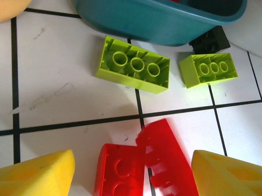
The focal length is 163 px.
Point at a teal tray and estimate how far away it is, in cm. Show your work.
Location: (155, 24)
Edge pixels: (87, 23), (232, 23)
Apparent span = 232 - 87 = 145 px
Physical span ≈ 12.4 cm
Distance from the camera = focal length · physical span / apparent span = 163 · 12.4 / 145 = 13.9 cm
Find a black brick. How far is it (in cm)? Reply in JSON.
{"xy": [211, 40], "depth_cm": 17.5}
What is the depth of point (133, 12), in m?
0.116
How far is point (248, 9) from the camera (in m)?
0.184
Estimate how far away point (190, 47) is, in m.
0.198
